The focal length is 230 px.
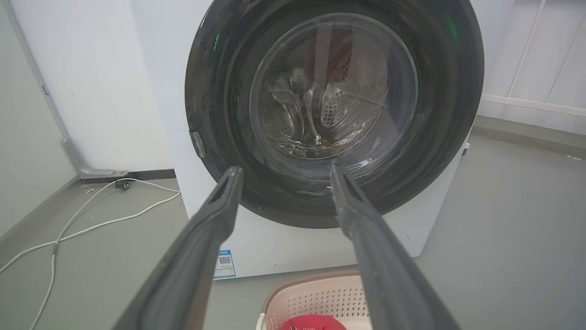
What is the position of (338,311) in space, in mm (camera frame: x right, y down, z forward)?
(106, 359, 516)

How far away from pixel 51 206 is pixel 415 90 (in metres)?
1.445

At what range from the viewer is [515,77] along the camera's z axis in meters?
1.325

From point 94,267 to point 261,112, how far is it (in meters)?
0.767

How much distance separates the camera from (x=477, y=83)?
363mm

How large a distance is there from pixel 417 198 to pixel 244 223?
0.416 meters

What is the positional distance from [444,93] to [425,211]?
0.314 meters

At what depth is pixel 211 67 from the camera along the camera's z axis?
32.9 centimetres

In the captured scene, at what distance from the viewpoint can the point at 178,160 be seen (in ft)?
1.376

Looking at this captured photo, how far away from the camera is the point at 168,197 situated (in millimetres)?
999

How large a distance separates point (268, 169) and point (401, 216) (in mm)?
365

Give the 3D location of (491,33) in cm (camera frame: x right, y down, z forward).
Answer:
(34.9, -21.9, 37.3)

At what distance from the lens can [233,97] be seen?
36.4 centimetres

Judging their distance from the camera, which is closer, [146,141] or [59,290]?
[59,290]

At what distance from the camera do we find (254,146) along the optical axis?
423 millimetres

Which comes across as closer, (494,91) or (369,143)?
(369,143)

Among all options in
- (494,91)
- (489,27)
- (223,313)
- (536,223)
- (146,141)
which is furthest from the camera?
(494,91)

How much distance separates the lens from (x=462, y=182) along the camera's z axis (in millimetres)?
1011

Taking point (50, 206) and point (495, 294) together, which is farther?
point (50, 206)

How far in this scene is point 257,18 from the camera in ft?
1.024

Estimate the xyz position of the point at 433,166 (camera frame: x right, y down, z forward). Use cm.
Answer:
(27.8, 1.6, 43.9)

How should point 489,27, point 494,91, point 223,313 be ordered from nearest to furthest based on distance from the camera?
point 489,27
point 223,313
point 494,91

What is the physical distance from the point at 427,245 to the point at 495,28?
0.626 metres
